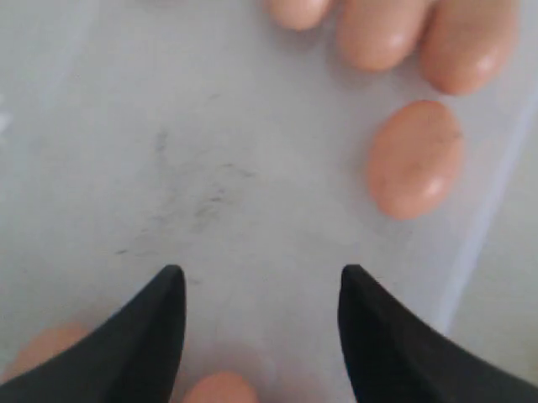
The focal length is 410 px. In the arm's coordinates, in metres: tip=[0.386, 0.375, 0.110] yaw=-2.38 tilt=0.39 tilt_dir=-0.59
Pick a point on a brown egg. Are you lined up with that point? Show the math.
Brown egg: pixel (415, 159)
Where the gripper would land: (280, 246)
Offset right in the picture ≈ 0.061 m
Offset up in the picture ≈ 0.045 m
Picture right, in the arm's axes = (cos(yaw), sin(yaw)) = (cos(-2.38), sin(-2.38)) = (-0.724, -0.690)
Picture up, in the arm's axes = (-sin(yaw), cos(yaw)) = (0.690, -0.724)
Move = offset right × picture right + offset up × picture up = 0.061 × (-0.724, -0.690) + 0.045 × (0.690, -0.724) = (-0.013, -0.075) m
Target = tip + move = (0.386, 0.375) + (-0.013, -0.075) = (0.373, 0.300) m
Length of the move = √((-0.013)² + (-0.075)²) = 0.076 m
Lined up (within 0.02 m)? 0.076 ≥ 0.02, so no
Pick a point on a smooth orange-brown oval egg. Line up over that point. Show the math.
Smooth orange-brown oval egg: pixel (380, 31)
Where the gripper would land: (280, 246)
Offset right in the picture ≈ 0.044 m
Offset up in the picture ≈ 0.103 m
Picture right, in the arm's axes = (cos(yaw), sin(yaw)) = (cos(-2.38), sin(-2.38)) = (-0.724, -0.690)
Picture up, in the arm's axes = (-sin(yaw), cos(yaw)) = (0.690, -0.724)
Move = offset right × picture right + offset up × picture up = 0.044 × (-0.724, -0.690) + 0.103 × (0.690, -0.724) = (0.039, -0.105) m
Target = tip + move = (0.386, 0.375) + (0.039, -0.105) = (0.425, 0.270) m
Length of the move = √(0.039² + (-0.105)²) = 0.112 m
Lined up already (within 0.02 m)? 0.112 ≥ 0.02, so no
